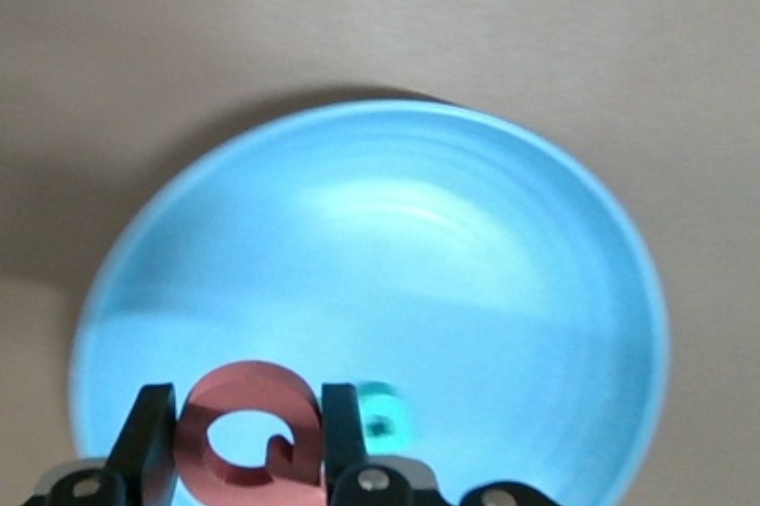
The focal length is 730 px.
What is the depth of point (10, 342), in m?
0.246
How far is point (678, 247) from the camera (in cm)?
26.5
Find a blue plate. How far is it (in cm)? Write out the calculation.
Location: (417, 247)
Endpoints: (109, 258), (666, 333)
Apparent span = sqrt((666 - 109)**2 + (333 - 258)**2) = 562 px
Real span ~ 18.4 cm
Distance from the camera = focal length * real span / apparent span = 730 * 18.4 / 562 = 23.9 cm
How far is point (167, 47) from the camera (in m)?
0.230
